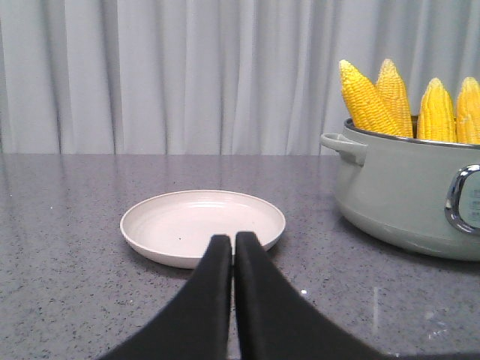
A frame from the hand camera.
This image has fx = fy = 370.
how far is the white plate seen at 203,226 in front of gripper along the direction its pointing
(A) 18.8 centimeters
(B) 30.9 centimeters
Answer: (B)
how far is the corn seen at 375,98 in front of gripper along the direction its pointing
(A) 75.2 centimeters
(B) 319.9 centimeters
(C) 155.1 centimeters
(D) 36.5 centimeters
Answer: (D)
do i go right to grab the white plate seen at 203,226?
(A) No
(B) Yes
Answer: (A)
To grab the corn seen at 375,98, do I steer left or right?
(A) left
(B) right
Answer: (B)
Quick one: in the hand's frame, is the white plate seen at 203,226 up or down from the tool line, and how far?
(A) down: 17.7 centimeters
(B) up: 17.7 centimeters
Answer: (A)
